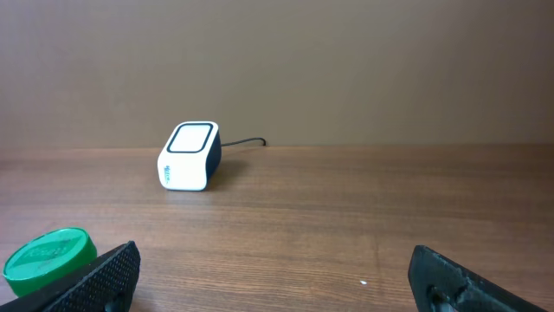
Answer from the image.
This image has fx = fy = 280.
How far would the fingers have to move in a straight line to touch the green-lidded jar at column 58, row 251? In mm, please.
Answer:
About 257 millimetres from the green-lidded jar at column 58, row 251.
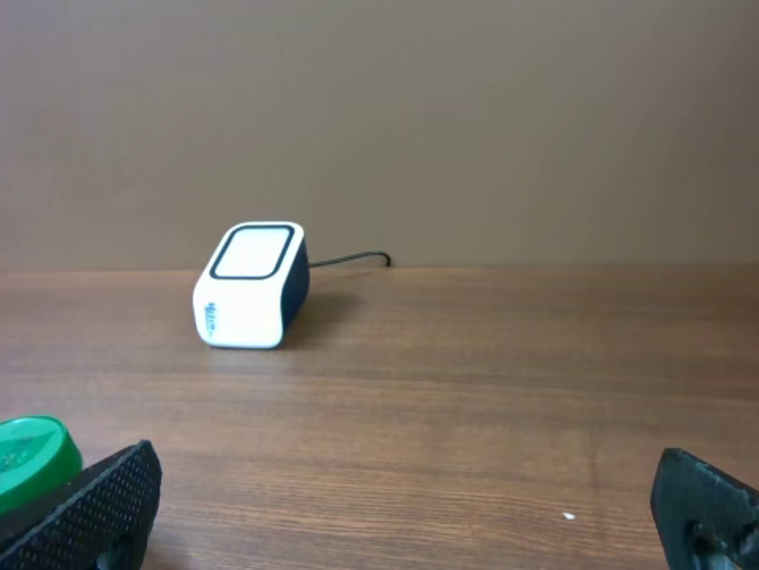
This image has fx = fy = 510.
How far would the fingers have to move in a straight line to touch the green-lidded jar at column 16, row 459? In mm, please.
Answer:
About 255 millimetres from the green-lidded jar at column 16, row 459.
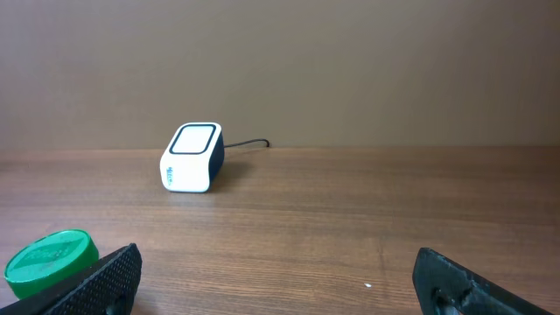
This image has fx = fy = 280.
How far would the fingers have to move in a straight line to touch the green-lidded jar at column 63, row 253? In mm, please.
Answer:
About 255 millimetres from the green-lidded jar at column 63, row 253.
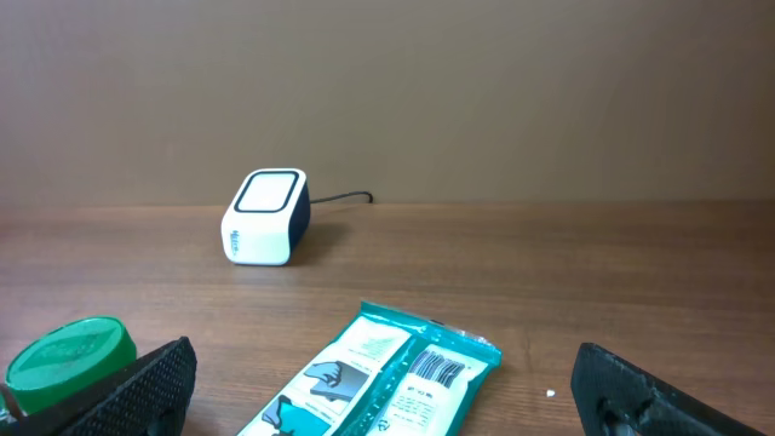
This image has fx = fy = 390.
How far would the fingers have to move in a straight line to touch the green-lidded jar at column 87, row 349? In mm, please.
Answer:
About 254 millimetres from the green-lidded jar at column 87, row 349.
